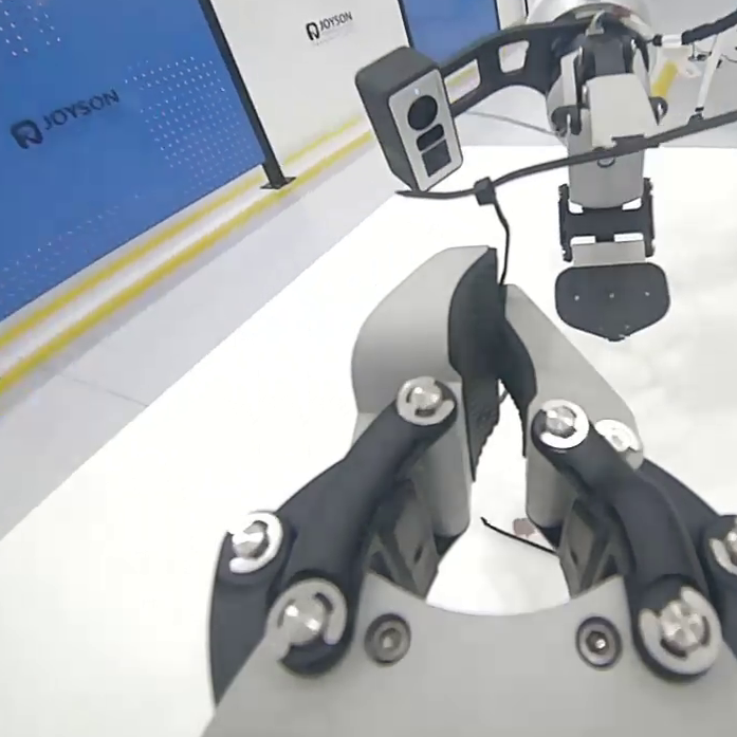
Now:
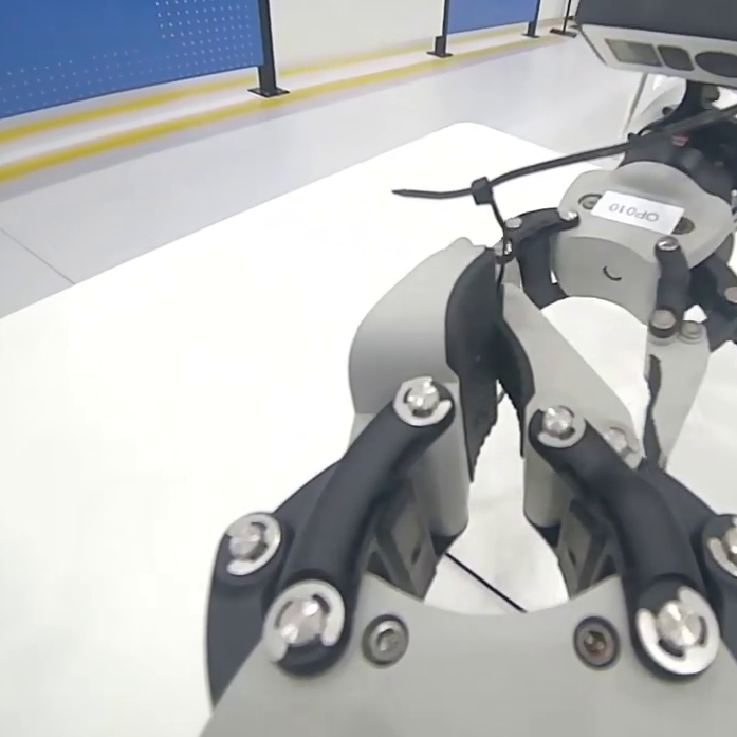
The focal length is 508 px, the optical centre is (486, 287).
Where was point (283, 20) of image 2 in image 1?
[270, 113]
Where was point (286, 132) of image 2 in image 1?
[302, 214]
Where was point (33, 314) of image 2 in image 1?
[113, 439]
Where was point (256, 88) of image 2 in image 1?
[266, 183]
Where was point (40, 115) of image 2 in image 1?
[89, 270]
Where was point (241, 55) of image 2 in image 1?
[244, 159]
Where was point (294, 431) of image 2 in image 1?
hidden
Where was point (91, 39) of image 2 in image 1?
[111, 189]
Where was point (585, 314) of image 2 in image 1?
hidden
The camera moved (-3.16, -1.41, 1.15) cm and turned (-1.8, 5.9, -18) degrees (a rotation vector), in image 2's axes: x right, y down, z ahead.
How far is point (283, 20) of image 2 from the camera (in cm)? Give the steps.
In image 1: (270, 113)
Lens distortion: too large to triangulate
Depth by eye ≈ 235.6 cm
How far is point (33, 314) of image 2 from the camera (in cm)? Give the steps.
In image 1: (113, 439)
Lens distortion: too large to triangulate
Depth by eye ≈ 35.2 cm
